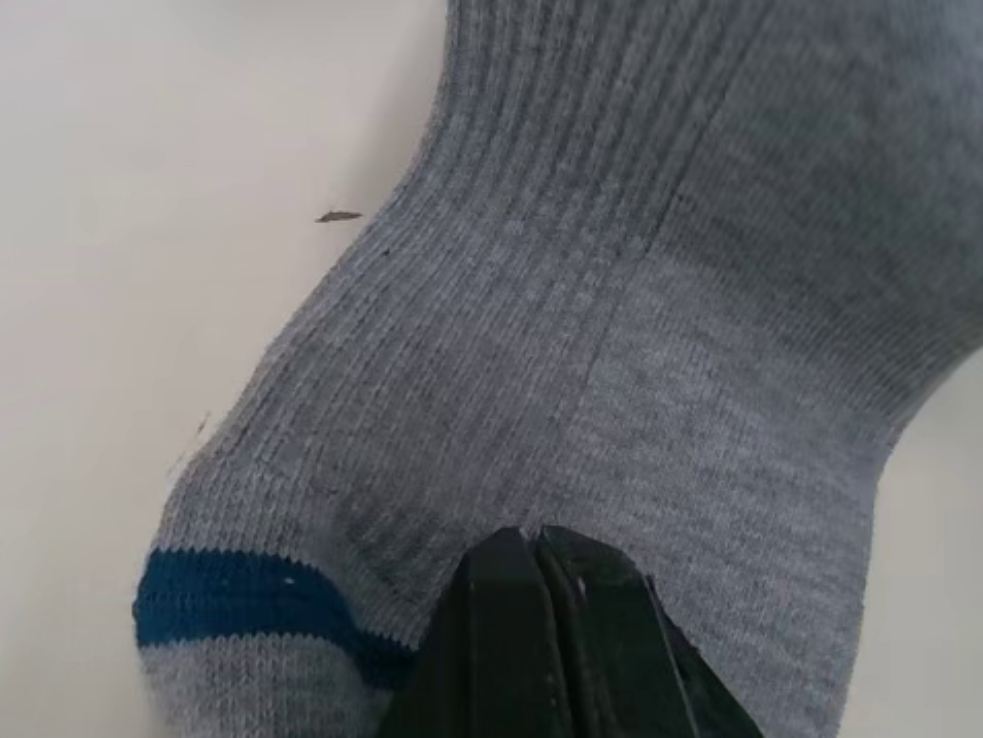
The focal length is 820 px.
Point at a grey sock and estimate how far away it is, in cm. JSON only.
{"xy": [705, 223], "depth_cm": 9.9}
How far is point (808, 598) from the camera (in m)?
0.095
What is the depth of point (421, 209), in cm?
10.2
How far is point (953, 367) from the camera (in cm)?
10.3
